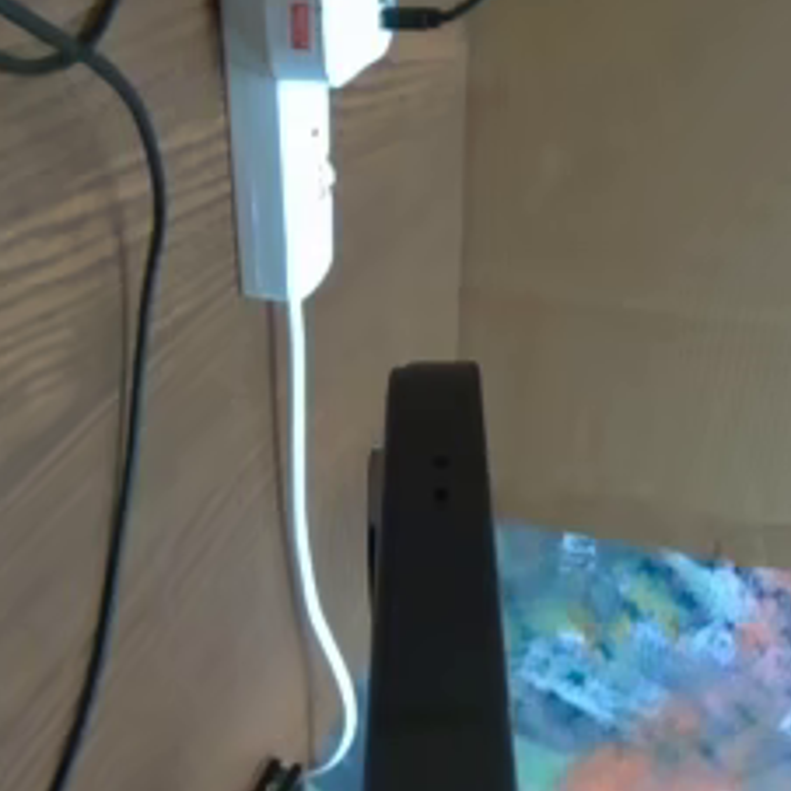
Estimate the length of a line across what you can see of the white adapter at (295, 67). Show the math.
Real size: about 6.1 cm
Endpoints: (224, 72), (371, 62)
Size in pixels = sqrt((371 - 224)^2 + (72 - 62)^2) = 147 px
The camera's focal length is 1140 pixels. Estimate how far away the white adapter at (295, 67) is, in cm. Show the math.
Distance from the camera = focal length * real size / size in pixels = 1140 * 6.1 / 147 = 47.3 cm
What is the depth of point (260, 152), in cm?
48.1
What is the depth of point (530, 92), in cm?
83.2
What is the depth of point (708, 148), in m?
0.815
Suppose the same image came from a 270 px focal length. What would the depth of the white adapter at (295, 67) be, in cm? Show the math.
Distance from the camera = focal length * real size / size in pixels = 270 * 6.1 / 147 = 11.2 cm
